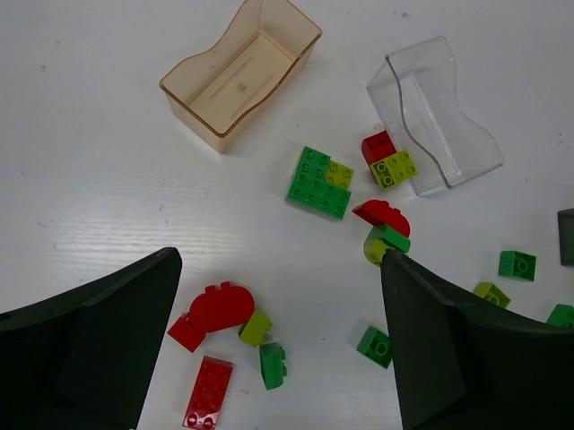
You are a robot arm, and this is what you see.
### Give me the range from the camera to the red lego seen at (206, 402). [millimetres]
339 mm

### So is the small green curved brick seen at (500, 297) left of the fingers, or right of them?
Right

### Along the approach direction, how far must the gripper still advance to reach the small green curved brick seen at (500, 297) in millimetres?
110 mm

### Going 200 mm along the direction the fingers point: short of the orange-tinted container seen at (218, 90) still?
Yes

### Does the red lego seen at (206, 402) appear on the left or right relative to the tool tip?
Left

### Left or right: which way must the jaws travel to line up with the orange-tinted container?
Left

